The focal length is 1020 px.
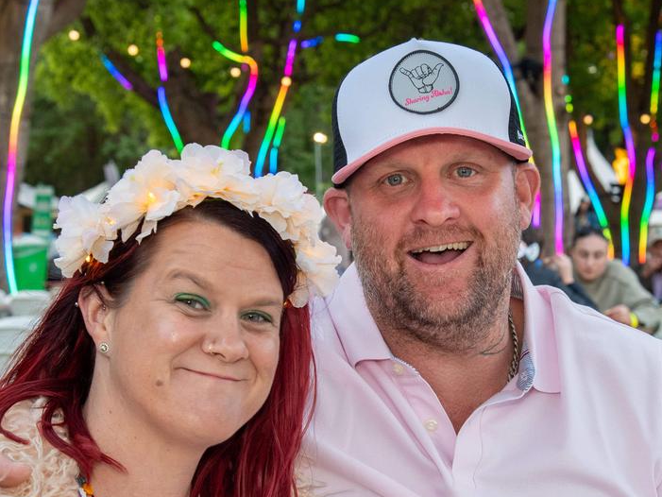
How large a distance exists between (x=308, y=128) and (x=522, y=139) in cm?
3270

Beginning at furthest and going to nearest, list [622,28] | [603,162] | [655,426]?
[603,162], [622,28], [655,426]

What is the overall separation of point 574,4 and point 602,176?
6875 millimetres

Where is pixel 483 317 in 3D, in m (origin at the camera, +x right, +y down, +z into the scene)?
(0.35, 0.16, 2.33)

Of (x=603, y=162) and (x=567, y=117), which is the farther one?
(x=603, y=162)

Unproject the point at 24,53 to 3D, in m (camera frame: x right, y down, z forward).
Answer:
(-3.17, -2.01, 10.53)

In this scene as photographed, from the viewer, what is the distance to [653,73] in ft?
55.0

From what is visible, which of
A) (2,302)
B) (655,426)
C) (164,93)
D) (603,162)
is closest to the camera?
(655,426)

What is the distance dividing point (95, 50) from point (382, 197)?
16.8m

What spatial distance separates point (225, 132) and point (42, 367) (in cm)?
1752

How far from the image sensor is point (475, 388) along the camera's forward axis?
2.37m

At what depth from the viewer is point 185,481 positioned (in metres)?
1.97

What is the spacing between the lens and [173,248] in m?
1.88

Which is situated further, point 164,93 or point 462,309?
point 164,93

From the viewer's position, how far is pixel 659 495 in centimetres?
213

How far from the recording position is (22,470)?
172 cm

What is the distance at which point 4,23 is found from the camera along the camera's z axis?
1041 cm

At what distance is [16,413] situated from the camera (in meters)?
1.90

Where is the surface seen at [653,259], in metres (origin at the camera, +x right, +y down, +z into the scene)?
(4.08, 0.14, 13.04)

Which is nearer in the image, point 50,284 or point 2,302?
point 50,284

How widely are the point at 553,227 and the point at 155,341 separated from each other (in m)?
9.23

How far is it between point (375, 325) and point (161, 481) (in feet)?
2.32

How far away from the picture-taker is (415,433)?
2206 millimetres
